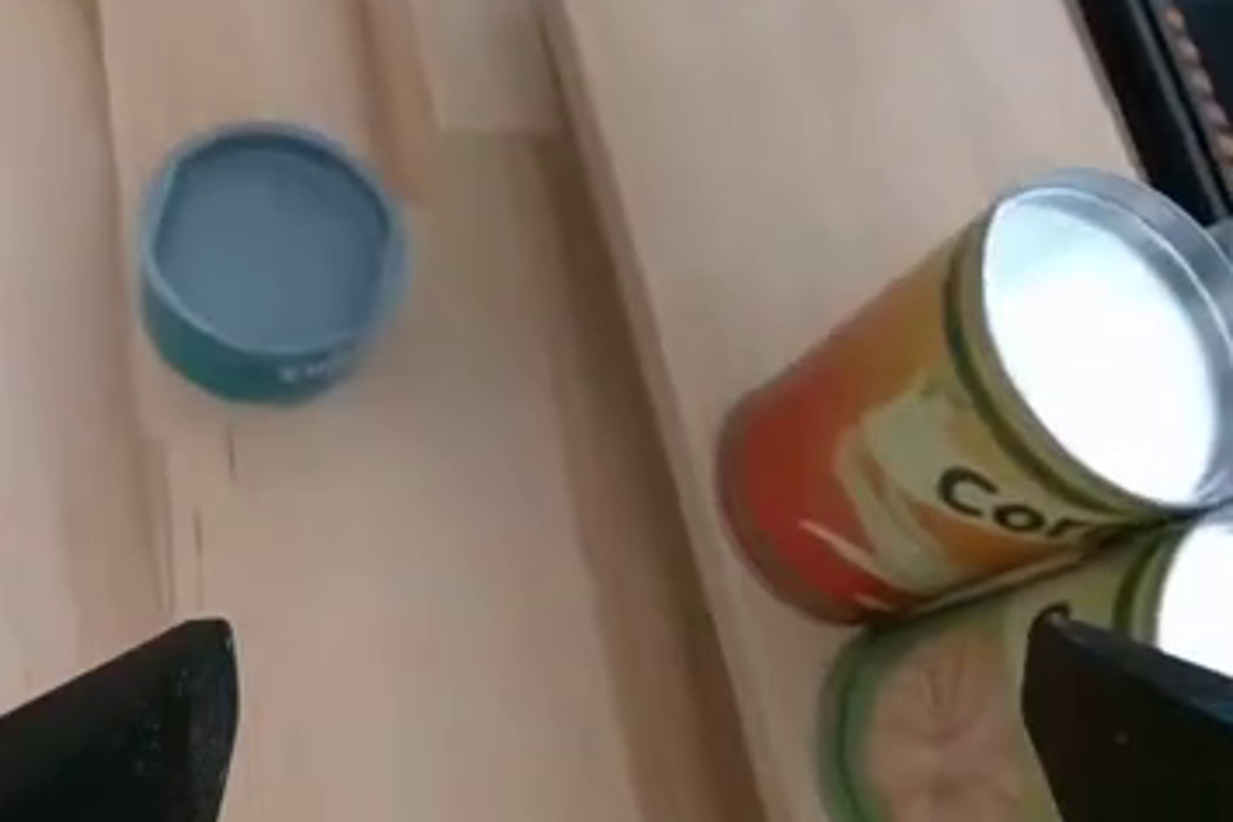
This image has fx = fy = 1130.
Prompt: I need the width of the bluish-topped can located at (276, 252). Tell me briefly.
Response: Best guess: 6.4 cm.

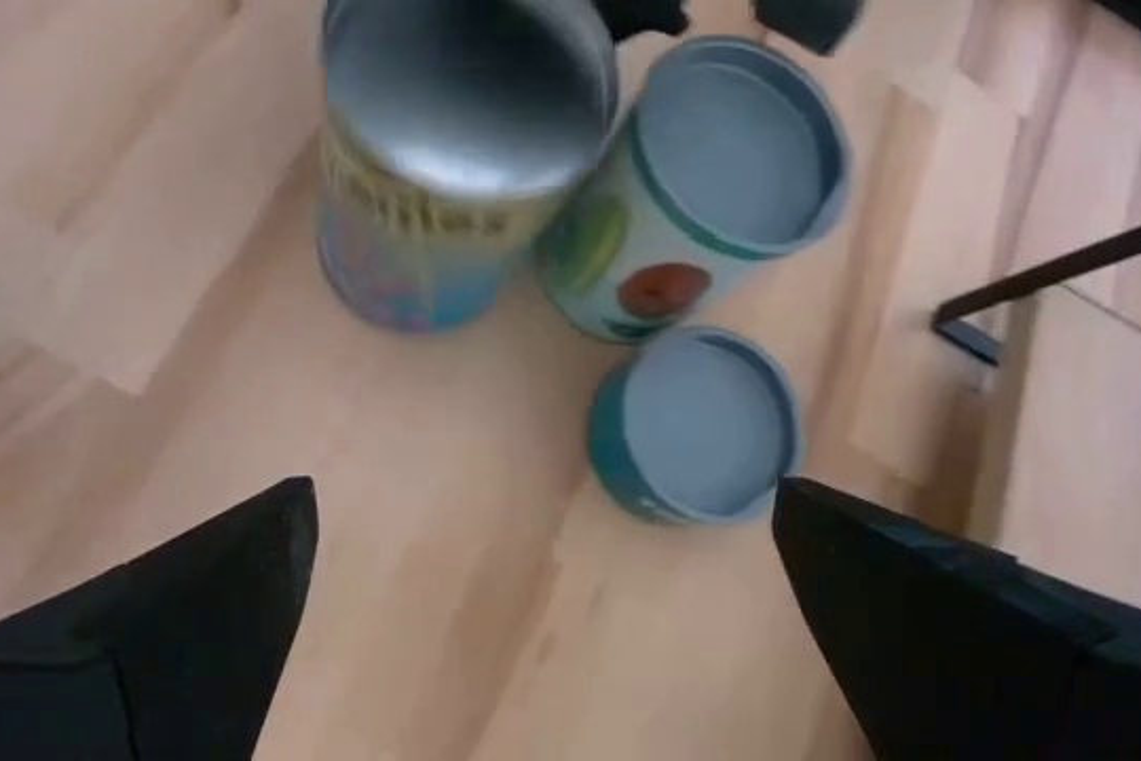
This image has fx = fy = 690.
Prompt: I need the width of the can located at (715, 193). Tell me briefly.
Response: Best guess: 5.7 cm.

